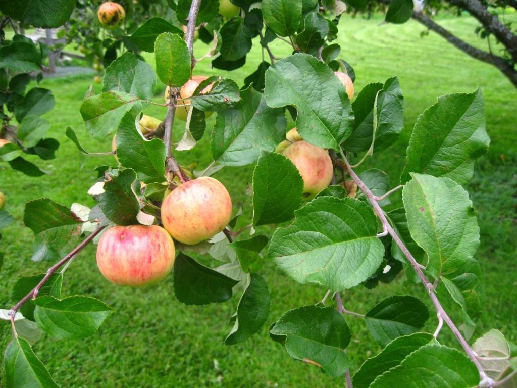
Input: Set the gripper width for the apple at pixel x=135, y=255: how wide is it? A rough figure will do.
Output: Around 7 cm
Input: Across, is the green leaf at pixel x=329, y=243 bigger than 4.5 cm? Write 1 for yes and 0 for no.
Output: 1
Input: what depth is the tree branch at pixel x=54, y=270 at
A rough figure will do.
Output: Around 61 cm
